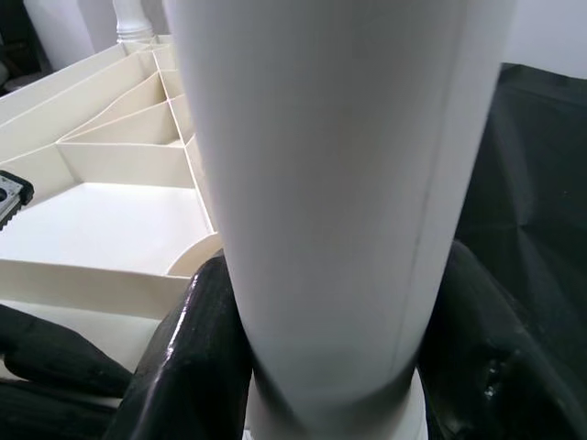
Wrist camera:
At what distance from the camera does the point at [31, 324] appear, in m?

0.144 m

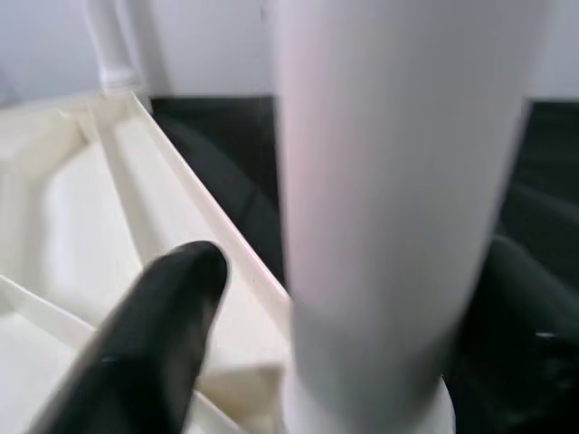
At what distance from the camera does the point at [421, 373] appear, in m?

0.070 m

